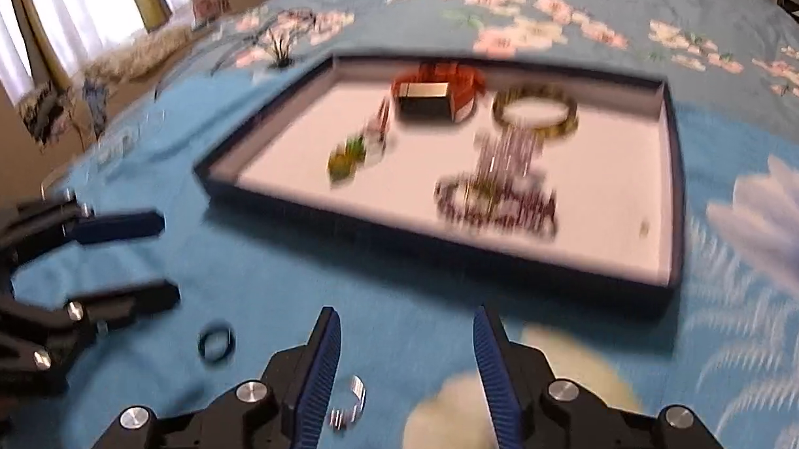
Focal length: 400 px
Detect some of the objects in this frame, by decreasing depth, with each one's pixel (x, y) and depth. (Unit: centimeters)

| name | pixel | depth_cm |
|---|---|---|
| clear plastic hair clip | [120, 140] | 41.2 |
| gold bangle | [502, 99] | 28.7 |
| beaded bracelet | [505, 207] | 21.6 |
| white tray | [616, 182] | 21.5 |
| black ring | [220, 328] | 19.3 |
| silver ring | [343, 419] | 15.0 |

